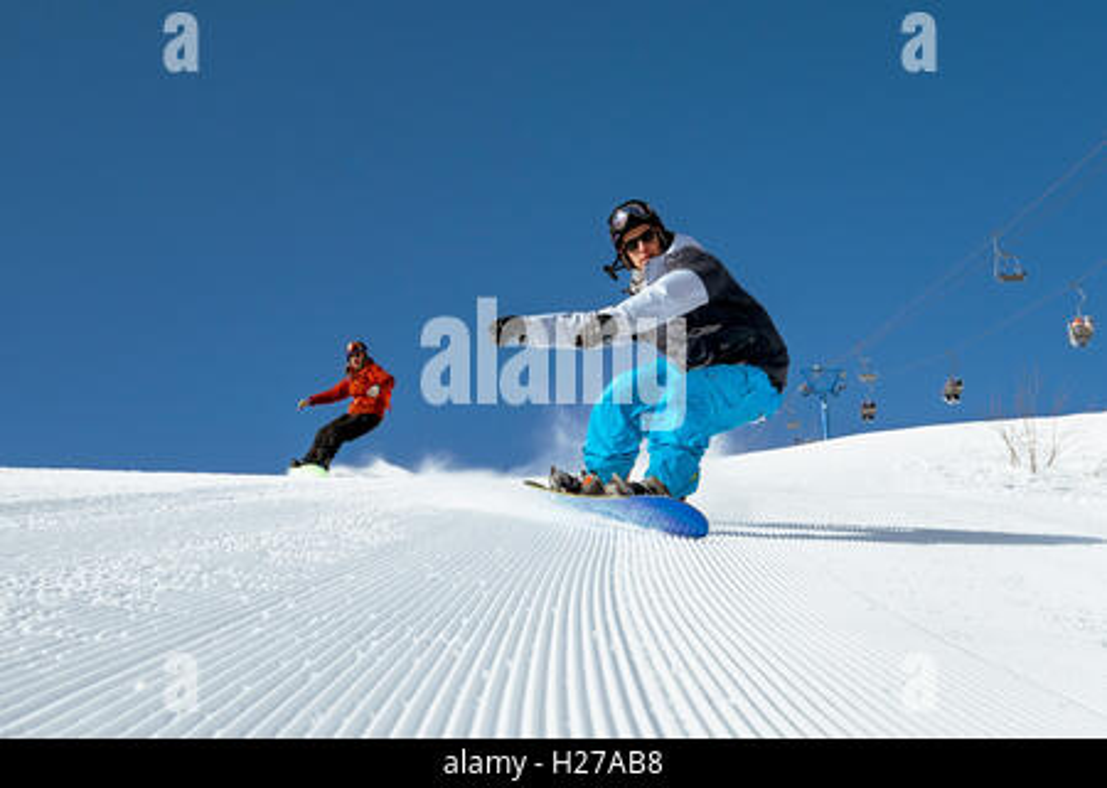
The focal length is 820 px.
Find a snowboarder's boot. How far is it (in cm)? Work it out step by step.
Location: (638, 486)
Endpoints: (608, 486), (667, 488)
Apparent span = sqrt((667 - 608)^2 + (488 - 486)^2) = 59 px
Physical span: about 21.2 cm
Distance = focal length * physical span / apparent span = 820 * 21.2 / 59 = 294.6 cm
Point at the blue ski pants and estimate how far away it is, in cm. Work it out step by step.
Location: (672, 417)
Endpoints: (584, 449), (771, 382)
Apparent span = sqrt((771 - 584)^2 + (449 - 382)^2) = 199 px
Physical span: about 75.3 cm
Distance = focal length * physical span / apparent span = 820 * 75.3 / 199 = 310.3 cm
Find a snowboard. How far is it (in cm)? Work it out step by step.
Location: (638, 510)
Endpoints: (525, 483), (707, 525)
Apparent span = sqrt((707 - 525)^2 + (525 - 483)^2) = 187 px
Physical span: about 60.0 cm
Distance = focal length * physical span / apparent span = 820 * 60.0 / 187 = 263.1 cm
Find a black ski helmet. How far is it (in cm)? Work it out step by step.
Location: (626, 225)
Endpoints: (603, 269), (648, 203)
Apparent span = sqrt((648 - 603)^2 + (269 - 203)^2) = 80 px
Physical span: about 32.1 cm
Distance = focal length * physical span / apparent span = 820 * 32.1 / 80 = 329.0 cm
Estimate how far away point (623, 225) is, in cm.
329.2
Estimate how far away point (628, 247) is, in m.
3.313
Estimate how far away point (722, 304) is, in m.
3.067
